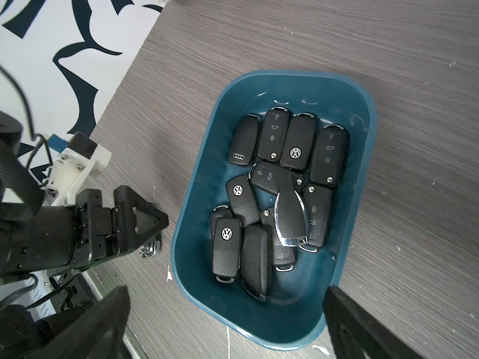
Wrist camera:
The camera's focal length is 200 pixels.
(1) Say whether the storage box at column 295, row 74 is less than 10 centimeters from the pincer tips. Reply YES or NO.
Solution: NO
